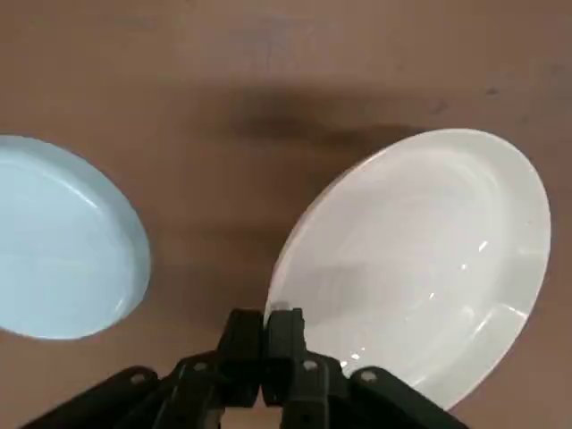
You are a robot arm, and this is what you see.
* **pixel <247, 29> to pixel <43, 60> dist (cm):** 14
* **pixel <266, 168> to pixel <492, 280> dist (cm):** 16
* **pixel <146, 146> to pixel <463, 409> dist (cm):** 39
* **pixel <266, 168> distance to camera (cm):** 25
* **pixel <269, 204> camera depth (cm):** 26
